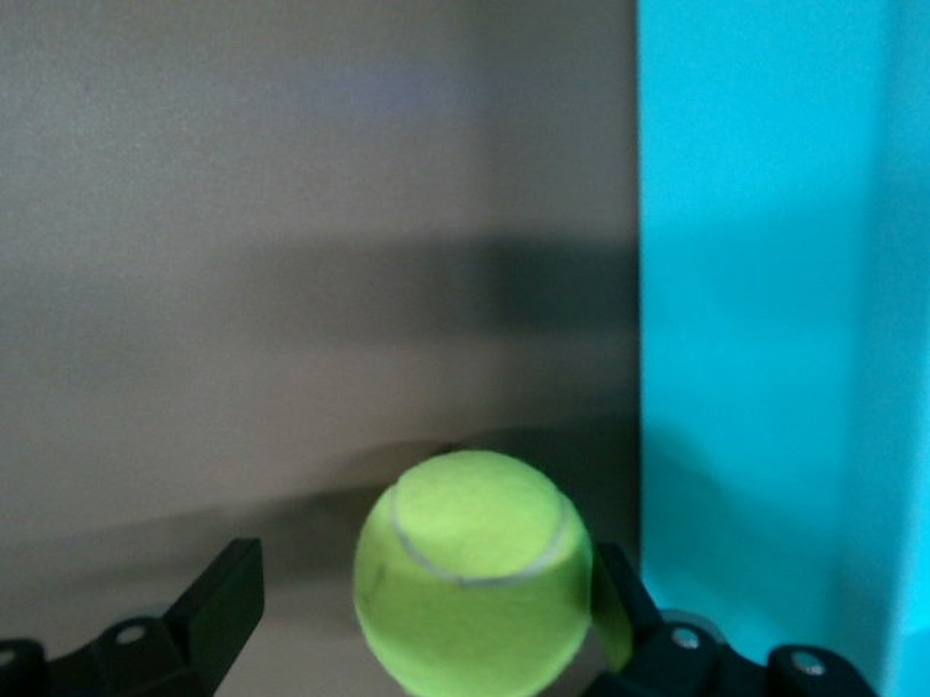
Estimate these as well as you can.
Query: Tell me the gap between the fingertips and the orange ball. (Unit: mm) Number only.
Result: Orange ball not found
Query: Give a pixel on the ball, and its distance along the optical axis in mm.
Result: (471, 568), 134 millimeters
